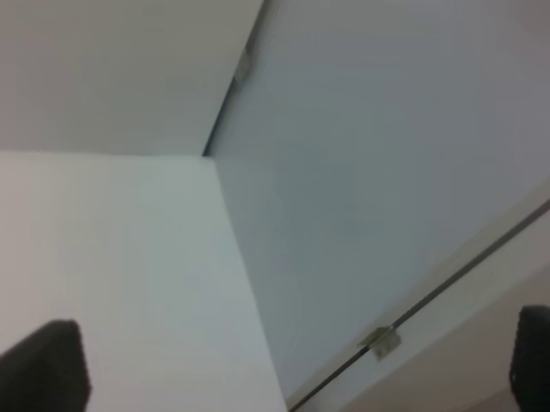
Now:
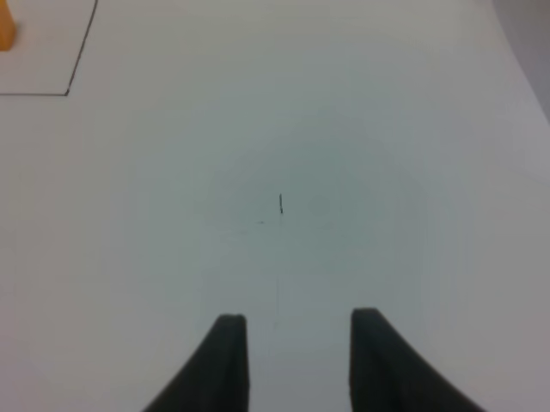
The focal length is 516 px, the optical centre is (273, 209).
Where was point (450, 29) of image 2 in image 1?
[181, 199]
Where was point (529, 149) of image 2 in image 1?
[233, 327]
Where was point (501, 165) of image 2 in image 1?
[211, 347]
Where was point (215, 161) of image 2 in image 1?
out of view
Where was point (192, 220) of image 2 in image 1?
out of view
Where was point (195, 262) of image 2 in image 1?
out of view
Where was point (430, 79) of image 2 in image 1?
[160, 259]
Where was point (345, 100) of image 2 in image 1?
[81, 294]
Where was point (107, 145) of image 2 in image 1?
out of view
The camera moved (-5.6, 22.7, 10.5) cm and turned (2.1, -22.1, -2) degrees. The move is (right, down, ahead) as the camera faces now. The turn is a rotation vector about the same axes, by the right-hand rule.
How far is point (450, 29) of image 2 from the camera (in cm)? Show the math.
In image 1: (181, 199)
Lens distortion: small
Corrected for the turn = (181, 199) rotated by (-2.1, 22.1, 2) degrees = (383, 218)
Parallax in y = 218 − 29 = 189 px
Pixels from centre = 218 − 209 = 9 px
Depth = (focal length × move down − pixels from centre × move ahead) ÷ parallax = (516 × 22.7 − 9 × 10.5) ÷ 189 = (11713.2 − 94.5) ÷ 189 = 11618.7 ÷ 189 = 61.5 cm
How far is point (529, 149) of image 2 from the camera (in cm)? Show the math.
In image 1: (233, 327)
Lens distortion: small
Corrected for the turn = (233, 327) rotated by (-2.1, 22.1, 2) degrees = (433, 355)
Parallax in y = 355 − 149 = 206 px
Pixels from centre = 355 − 209 = 146 px
Depth = (focal length × move down − pixels from centre × move ahead) ÷ parallax = (516 × 22.7 − 146 × 10.5) ÷ 206 = (11713.2 − 1533) ÷ 206 = 10180.2 ÷ 206 = 49.4 cm
